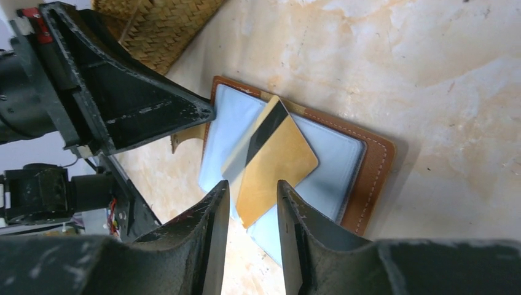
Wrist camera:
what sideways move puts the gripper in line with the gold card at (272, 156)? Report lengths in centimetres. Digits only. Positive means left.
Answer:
-1.2
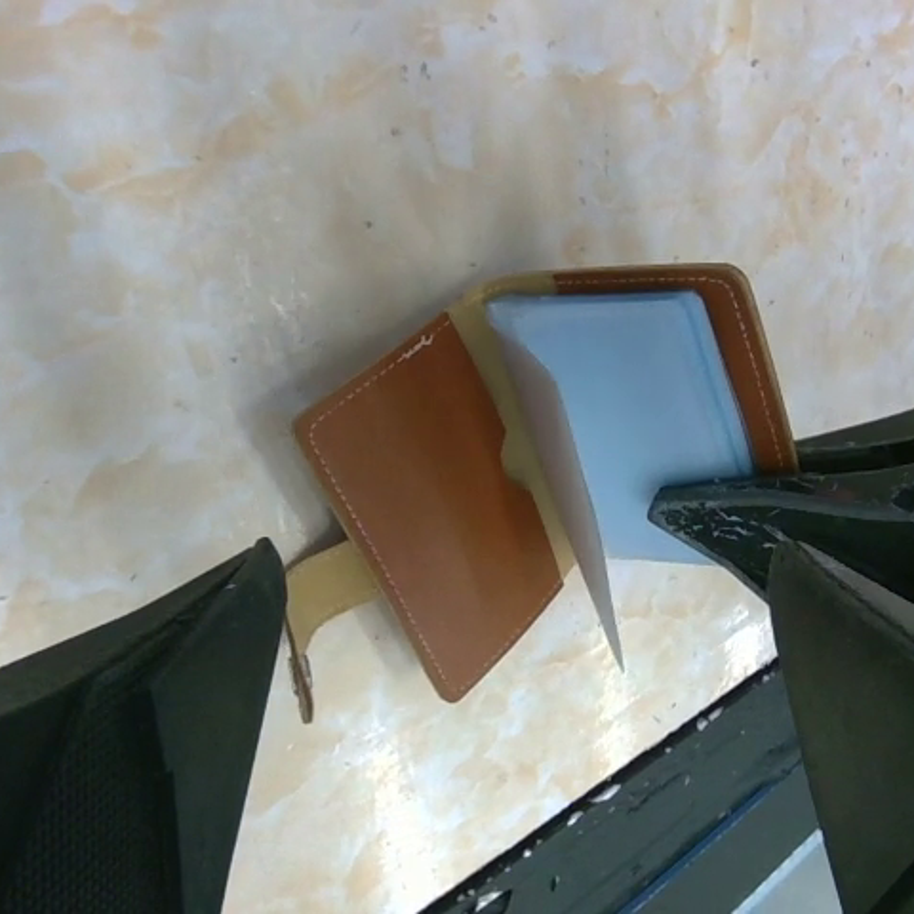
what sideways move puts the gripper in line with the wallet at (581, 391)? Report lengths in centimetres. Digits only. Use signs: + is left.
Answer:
-1.6
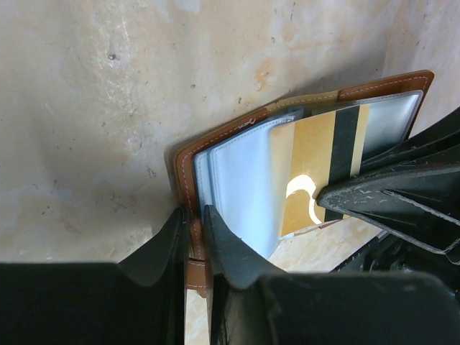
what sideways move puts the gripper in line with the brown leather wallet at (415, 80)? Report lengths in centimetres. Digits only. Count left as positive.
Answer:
-11.7
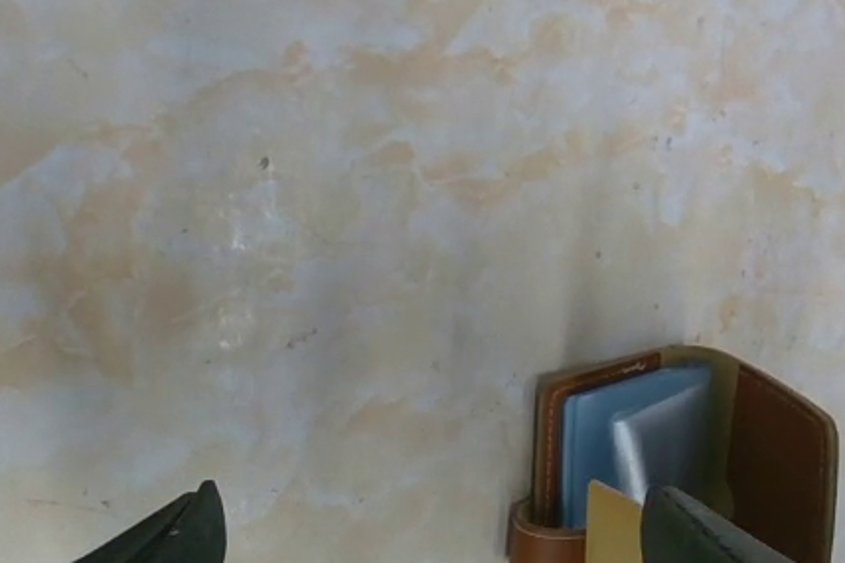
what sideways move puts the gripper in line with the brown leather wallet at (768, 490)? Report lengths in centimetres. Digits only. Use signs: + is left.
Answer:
-11.2
